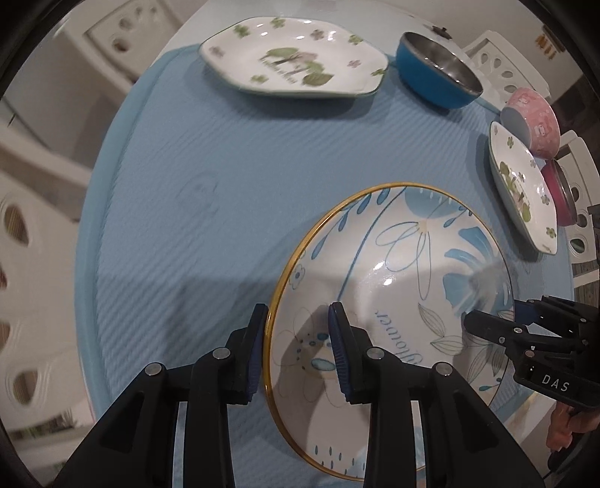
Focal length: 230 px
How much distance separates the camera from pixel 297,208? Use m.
0.148m
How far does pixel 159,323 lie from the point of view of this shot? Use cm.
12.0cm
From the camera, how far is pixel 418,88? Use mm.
187mm
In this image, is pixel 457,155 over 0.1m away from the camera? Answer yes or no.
yes
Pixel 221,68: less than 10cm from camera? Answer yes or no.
no
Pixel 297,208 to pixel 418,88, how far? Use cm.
21.5cm
